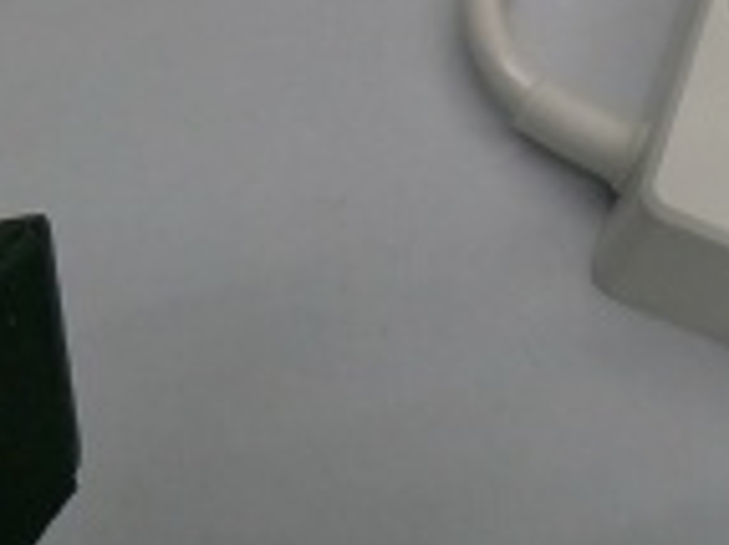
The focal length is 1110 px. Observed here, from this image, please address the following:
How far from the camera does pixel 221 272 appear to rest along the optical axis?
0.17 metres

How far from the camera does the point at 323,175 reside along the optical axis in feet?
0.59

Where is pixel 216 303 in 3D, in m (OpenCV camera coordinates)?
(-0.021, 0.004, 0.168)

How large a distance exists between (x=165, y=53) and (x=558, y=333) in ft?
0.26

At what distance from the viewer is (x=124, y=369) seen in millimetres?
162

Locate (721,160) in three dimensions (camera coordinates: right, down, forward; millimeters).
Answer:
(53, -17, 159)

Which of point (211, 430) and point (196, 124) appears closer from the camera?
point (211, 430)

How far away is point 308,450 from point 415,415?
0.02 m

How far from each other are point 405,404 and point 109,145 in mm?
62

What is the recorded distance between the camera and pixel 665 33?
205mm

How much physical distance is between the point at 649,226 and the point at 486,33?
0.161 feet

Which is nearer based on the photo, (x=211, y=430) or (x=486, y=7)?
(x=211, y=430)

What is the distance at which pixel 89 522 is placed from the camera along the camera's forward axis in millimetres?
150

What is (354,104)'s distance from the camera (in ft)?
0.62

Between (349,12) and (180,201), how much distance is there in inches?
1.93

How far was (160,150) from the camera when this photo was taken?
18.0cm

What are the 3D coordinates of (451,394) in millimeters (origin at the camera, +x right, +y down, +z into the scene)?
(13, 18, 164)

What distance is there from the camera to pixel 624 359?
0.554 feet

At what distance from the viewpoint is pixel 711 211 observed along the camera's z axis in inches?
6.11

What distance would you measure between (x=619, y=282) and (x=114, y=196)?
78 millimetres

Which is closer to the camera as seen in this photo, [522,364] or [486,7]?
[522,364]
